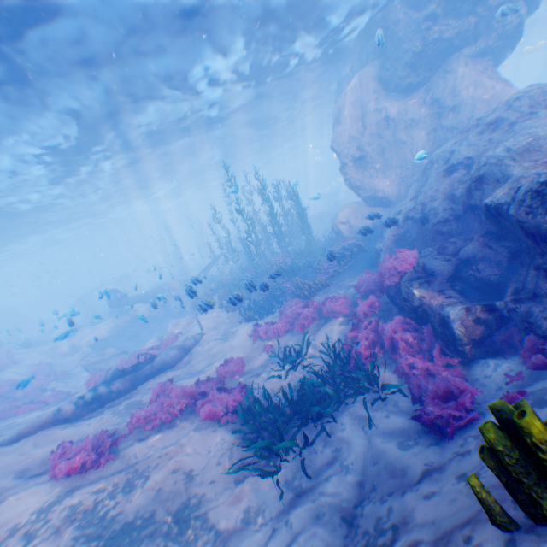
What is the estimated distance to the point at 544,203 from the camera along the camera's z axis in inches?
178

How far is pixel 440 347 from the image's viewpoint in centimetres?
657

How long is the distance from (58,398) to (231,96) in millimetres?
20792

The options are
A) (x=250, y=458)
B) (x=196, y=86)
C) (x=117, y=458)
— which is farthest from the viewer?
(x=196, y=86)

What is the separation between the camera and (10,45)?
352 inches

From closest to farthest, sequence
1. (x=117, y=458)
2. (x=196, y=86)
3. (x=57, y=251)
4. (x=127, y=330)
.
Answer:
(x=117, y=458) < (x=196, y=86) < (x=127, y=330) < (x=57, y=251)

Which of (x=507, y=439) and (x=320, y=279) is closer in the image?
(x=507, y=439)

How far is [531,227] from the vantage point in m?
4.82

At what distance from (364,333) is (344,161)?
12.6 m

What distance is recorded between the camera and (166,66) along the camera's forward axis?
12859mm

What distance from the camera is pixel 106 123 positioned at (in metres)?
15.8

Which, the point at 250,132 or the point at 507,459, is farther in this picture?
the point at 250,132

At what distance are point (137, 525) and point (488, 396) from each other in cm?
698

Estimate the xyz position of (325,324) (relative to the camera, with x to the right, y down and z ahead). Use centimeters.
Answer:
(191, 187, 1008)

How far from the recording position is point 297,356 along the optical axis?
8.55 meters

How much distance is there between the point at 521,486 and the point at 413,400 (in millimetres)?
4653

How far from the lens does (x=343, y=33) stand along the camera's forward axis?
16.0 metres

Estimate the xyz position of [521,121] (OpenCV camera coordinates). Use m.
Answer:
(8.18, -5.00, 9.01)

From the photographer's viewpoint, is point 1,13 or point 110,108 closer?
point 1,13

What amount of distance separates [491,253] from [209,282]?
22447 mm

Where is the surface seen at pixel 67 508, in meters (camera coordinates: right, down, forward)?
(-4.17, 4.78, 5.55)

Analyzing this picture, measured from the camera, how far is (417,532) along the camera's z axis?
2.96 metres

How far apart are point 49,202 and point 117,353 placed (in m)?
18.8
